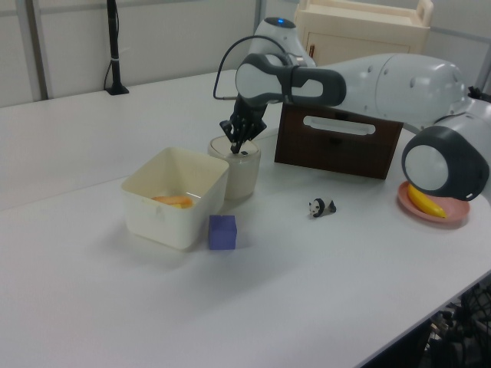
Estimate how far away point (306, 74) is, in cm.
80.3
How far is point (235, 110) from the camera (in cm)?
110.1
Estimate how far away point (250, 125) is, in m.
1.134
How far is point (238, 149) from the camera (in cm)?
119.0
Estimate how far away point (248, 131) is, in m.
1.147
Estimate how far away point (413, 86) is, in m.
0.694
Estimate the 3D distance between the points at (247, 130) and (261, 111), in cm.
7.8
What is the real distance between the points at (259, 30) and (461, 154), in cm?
51.3
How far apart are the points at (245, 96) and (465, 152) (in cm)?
42.9
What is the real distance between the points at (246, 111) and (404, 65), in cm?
43.7
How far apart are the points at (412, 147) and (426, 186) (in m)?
0.059
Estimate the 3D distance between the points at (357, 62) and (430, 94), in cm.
14.5
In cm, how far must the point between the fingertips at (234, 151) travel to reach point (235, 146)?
2.7
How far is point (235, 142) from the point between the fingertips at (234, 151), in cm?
3.7
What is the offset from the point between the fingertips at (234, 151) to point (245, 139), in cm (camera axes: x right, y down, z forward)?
2.8, -2.6, -3.3
